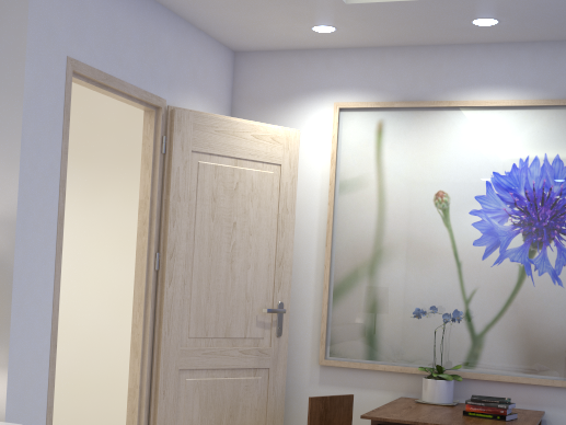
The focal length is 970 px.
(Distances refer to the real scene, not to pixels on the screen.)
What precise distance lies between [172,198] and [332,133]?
1.10m

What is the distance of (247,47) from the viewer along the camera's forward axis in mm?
5591

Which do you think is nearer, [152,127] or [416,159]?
[152,127]

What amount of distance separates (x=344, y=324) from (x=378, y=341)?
0.69 ft

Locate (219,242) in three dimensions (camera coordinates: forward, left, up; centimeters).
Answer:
(501, 33, -16)

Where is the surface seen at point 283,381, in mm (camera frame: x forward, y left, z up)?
(5278, 0, -928)

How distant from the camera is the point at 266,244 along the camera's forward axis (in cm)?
522

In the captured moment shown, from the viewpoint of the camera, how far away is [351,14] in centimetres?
482

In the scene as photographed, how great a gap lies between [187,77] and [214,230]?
32.2 inches

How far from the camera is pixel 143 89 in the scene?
463cm

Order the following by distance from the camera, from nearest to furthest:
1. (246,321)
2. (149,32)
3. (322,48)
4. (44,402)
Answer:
(44,402) → (149,32) → (246,321) → (322,48)

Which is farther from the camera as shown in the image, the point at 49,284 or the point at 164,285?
the point at 164,285

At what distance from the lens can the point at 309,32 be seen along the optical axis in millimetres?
5190

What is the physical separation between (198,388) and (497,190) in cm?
187

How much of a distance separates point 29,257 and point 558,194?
2.75 meters

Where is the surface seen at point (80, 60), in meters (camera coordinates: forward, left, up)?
(4.08, 0.85, 0.63)

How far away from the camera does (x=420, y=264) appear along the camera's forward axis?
5253mm

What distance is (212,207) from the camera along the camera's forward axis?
4.98 metres

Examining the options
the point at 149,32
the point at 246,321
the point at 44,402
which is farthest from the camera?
the point at 246,321

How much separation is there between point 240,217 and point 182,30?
101cm

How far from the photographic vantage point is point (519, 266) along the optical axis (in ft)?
16.7

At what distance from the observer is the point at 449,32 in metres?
5.07

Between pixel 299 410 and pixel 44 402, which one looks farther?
pixel 299 410
